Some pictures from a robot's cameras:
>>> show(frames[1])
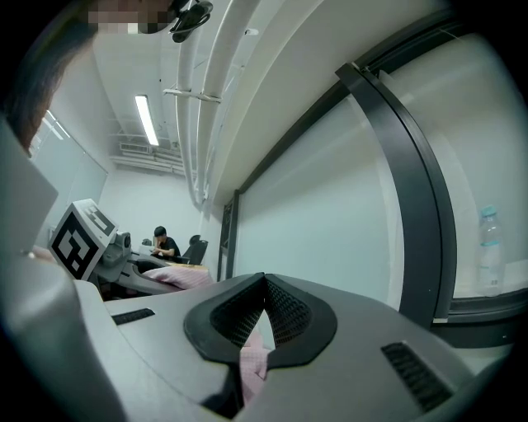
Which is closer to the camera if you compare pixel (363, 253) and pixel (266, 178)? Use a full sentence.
Out of pixel (363, 253) and pixel (266, 178), closest to the camera is pixel (363, 253).
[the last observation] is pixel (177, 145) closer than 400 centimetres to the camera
Yes.
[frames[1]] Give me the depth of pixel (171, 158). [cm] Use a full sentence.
From the look of it, pixel (171, 158) is 273.3 centimetres from the camera.
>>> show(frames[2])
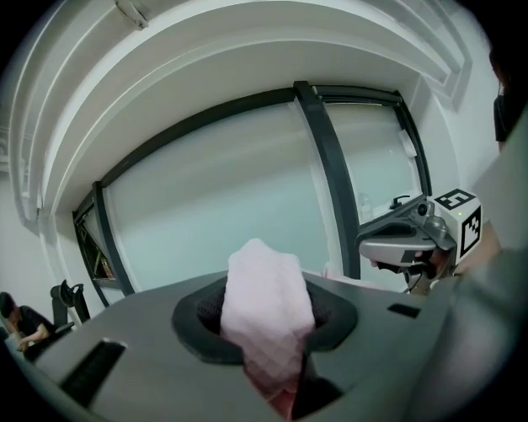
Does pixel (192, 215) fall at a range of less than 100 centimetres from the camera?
Yes.
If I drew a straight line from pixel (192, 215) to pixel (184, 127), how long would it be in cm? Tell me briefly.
Going straight from pixel (192, 215) to pixel (184, 127) covers 51.6 centimetres.
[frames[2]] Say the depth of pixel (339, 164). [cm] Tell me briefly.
Pixel (339, 164) sits 53.2 centimetres from the camera.
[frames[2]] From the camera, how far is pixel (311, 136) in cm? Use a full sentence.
Relative to the camera, pixel (311, 136) sits at a depth of 61.5 centimetres.
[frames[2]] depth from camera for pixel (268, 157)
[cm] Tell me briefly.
The camera sees pixel (268, 157) at a depth of 64.4 centimetres.
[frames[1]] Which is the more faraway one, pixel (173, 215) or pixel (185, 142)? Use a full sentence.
Between pixel (185, 142) and pixel (173, 215), the one that lies farther from the camera is pixel (173, 215).
